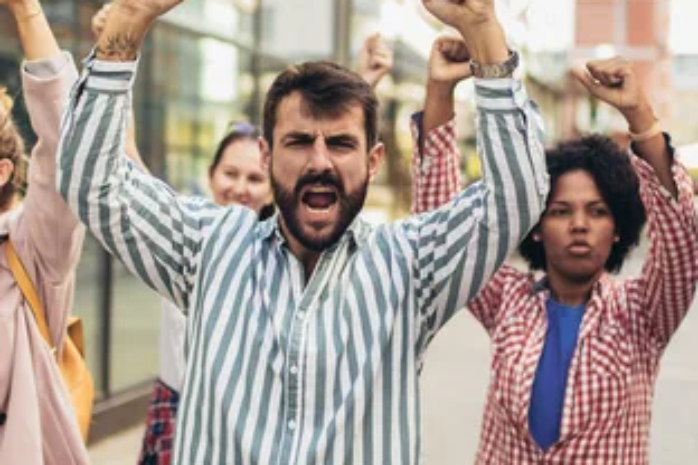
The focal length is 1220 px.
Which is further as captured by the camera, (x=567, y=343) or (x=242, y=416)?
(x=567, y=343)

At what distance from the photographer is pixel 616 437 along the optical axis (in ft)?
8.82

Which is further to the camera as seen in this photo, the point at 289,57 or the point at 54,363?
the point at 289,57

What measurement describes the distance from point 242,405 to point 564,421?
0.86m

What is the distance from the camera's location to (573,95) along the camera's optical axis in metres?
41.0

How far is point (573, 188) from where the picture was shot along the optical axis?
2858 millimetres

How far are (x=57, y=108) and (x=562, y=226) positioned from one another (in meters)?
1.16

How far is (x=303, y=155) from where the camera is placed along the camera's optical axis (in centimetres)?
212

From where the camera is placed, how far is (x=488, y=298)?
300 centimetres

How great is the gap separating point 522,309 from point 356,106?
0.93 m

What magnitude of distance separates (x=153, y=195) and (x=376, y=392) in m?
0.54

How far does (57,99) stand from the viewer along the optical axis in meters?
2.68

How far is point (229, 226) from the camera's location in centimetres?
227

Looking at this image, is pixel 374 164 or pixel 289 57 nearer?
pixel 374 164

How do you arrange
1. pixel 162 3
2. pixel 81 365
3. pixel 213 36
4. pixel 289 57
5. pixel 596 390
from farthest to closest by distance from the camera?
pixel 289 57 → pixel 213 36 → pixel 81 365 → pixel 596 390 → pixel 162 3

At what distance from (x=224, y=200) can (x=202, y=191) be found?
523 centimetres

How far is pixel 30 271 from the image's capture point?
295cm

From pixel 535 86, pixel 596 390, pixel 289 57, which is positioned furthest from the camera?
pixel 535 86

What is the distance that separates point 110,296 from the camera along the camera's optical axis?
340 inches

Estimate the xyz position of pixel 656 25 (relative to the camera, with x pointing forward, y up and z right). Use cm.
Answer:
(6422, 1107, 1643)

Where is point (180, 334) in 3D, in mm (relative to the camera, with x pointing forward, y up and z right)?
(4212, -345, -571)

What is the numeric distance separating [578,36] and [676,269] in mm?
62833

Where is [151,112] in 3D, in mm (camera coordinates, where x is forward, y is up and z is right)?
(9005, 872, -1434)
